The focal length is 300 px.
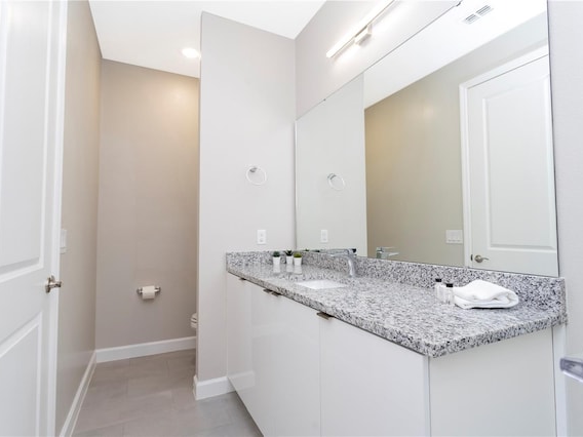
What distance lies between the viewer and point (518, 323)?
86 centimetres

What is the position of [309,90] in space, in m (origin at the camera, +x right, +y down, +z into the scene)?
(0.14, -1.01, 2.39)

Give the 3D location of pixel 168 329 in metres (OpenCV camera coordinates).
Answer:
(-1.21, 1.10, 2.99)

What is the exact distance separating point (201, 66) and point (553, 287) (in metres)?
2.39

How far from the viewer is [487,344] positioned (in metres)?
0.80

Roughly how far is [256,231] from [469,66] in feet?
5.46

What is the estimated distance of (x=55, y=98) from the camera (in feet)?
4.65

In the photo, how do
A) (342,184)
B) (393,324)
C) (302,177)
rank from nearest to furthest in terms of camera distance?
(393,324), (342,184), (302,177)

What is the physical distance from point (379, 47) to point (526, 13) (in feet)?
2.51

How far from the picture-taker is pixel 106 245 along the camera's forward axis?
281 centimetres

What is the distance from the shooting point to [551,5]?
1.02 meters

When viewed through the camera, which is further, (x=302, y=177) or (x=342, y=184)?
(x=302, y=177)

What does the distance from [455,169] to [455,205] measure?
16 centimetres

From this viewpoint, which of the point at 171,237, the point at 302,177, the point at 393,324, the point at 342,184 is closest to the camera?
the point at 393,324

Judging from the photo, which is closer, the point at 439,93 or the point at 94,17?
the point at 439,93

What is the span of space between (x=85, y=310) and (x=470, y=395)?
2.49m

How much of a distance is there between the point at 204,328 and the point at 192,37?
232cm

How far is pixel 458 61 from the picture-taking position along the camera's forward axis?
1316mm

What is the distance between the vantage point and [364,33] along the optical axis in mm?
1794

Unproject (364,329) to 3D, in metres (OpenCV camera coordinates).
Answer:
(0.22, 0.33, 0.89)

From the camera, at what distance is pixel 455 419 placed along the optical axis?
758mm

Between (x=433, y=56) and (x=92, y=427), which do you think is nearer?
(x=433, y=56)

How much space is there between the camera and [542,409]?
3.08ft
